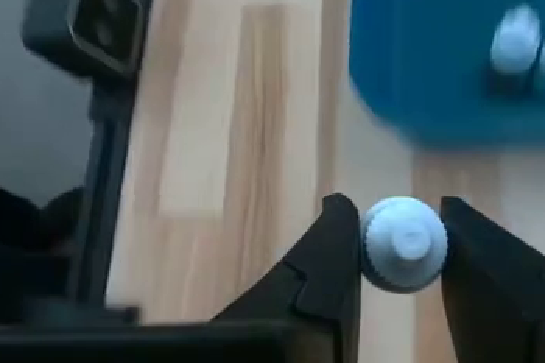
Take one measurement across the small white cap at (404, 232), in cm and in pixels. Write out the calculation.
Actual size: about 1.7 cm
Opposite edges: (404, 197), (404, 292)
Apparent size = 292 - 197 = 95 px
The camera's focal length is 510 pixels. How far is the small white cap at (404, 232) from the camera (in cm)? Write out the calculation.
Depth = focal length * actual size / apparent size = 510 * 1.7 / 95 = 9.1 cm
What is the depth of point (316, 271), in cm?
7.1
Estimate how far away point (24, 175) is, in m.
1.263
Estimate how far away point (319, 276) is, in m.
0.070
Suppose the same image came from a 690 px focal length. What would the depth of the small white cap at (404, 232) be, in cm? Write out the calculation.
Depth = focal length * actual size / apparent size = 690 * 1.7 / 95 = 12.3 cm
